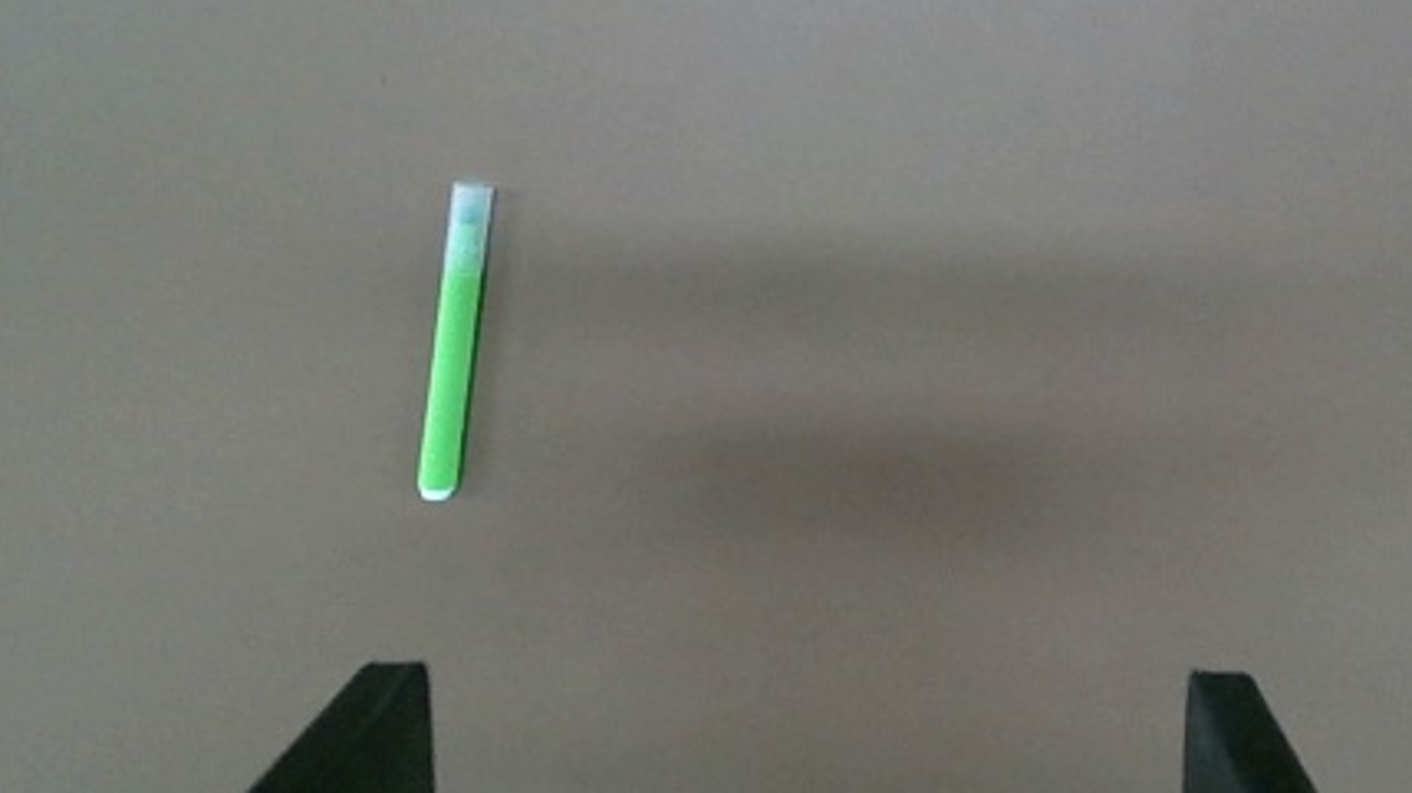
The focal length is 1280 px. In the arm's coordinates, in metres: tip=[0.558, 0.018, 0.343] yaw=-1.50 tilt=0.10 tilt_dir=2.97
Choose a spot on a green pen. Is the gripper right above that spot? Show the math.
Green pen: pixel (469, 199)
Where the gripper would land: (887, 211)
Error right in the image ~ -0.168 m
Error up in the image ~ 0.009 m
Image right, in the arm's axes = (cos(yaw), sin(yaw)) = (cos(-1.50), sin(-1.50)) = (0.071, -0.997)
Image up, in the arm's axes = (-sin(yaw), cos(yaw)) = (0.997, 0.071)
Move = error right * image right + error up * image up = -0.168 * (0.071, -0.997) + 0.009 * (0.997, 0.071) = (-0.003, 0.168) m
Target = tip + move = (0.558, 0.018) + (-0.003, 0.168) = (0.555, 0.186) m
Distance to move = sqrt((-0.003)**2 + 0.168**2) = 0.168 m
Lined up (within 0.02 m)? 0.168 >= 0.02, so no
